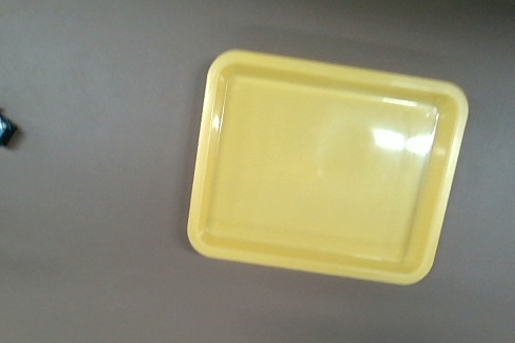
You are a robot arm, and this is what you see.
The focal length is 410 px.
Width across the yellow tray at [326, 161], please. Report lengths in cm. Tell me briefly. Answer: The yellow tray at [326, 161] measures 33.4 cm across.
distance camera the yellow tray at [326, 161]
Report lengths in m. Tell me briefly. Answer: Looking through the camera, the yellow tray at [326, 161] is about 0.550 m away.
